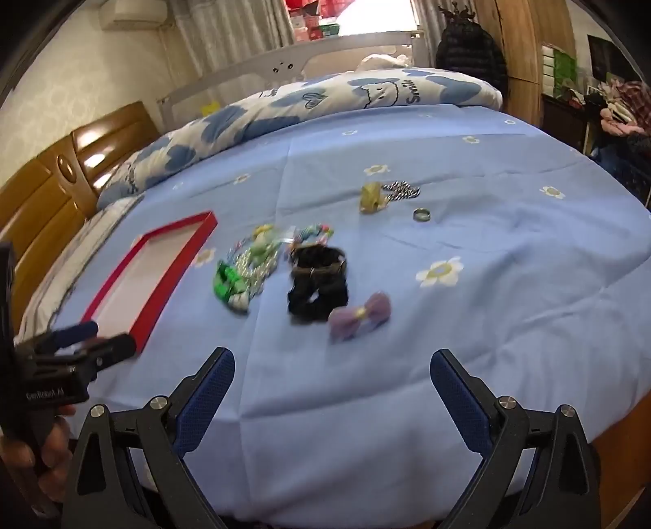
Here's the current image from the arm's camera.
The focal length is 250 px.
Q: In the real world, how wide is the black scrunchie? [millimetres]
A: about 49 mm
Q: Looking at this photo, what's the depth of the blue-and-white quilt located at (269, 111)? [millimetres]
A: about 784 mm
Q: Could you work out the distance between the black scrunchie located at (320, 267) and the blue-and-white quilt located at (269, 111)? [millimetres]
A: about 859 mm
